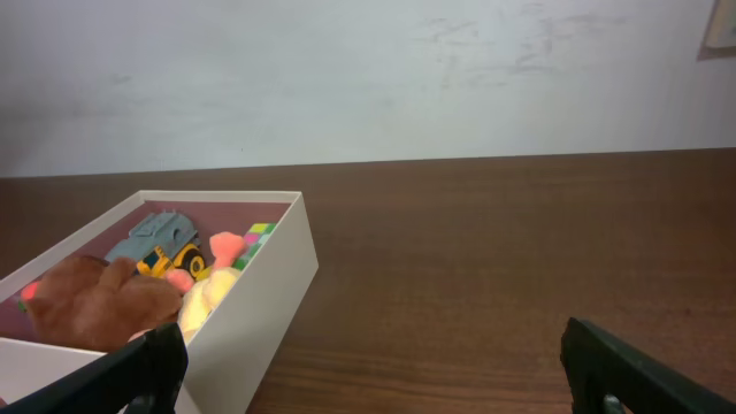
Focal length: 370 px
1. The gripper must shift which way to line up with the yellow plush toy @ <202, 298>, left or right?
left
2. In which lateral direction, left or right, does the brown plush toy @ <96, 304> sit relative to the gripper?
left
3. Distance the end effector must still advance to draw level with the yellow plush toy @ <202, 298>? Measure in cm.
~15.2 centimeters
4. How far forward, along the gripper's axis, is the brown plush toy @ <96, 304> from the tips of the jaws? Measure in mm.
~145 millimeters
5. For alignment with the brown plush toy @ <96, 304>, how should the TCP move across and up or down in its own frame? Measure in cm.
left: 19.9 centimeters, down: 10.8 centimeters
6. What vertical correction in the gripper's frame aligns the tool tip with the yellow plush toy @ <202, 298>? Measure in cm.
down: 10.8 centimeters
